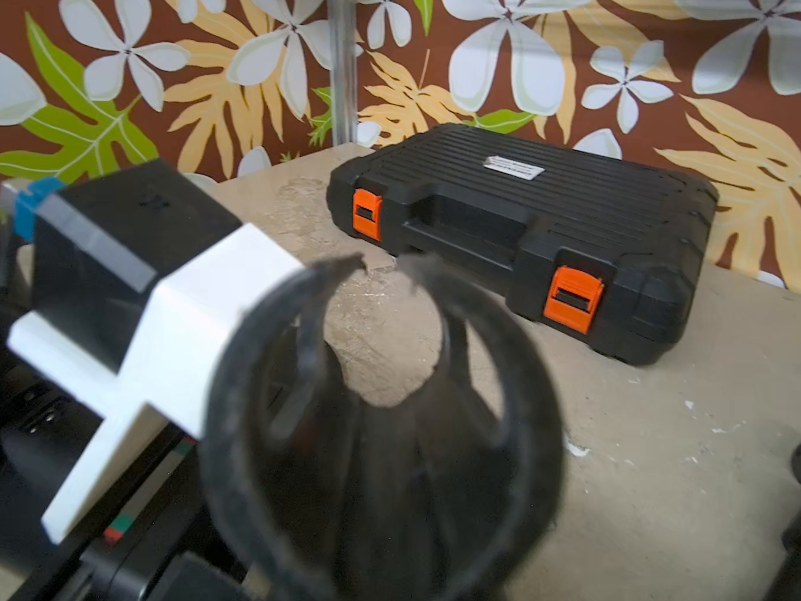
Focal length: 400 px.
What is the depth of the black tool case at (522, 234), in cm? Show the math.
True size ≈ 35.1 cm
Endpoints: (329, 186), (697, 278)
Apparent size = √((697 − 329)² + (278 − 186)²) = 379 px
Depth = focal length × true size / apparent size = 400 × 35.1 / 379 = 37.0 cm
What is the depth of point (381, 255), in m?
0.46
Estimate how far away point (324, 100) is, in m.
0.78
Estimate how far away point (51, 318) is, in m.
0.08
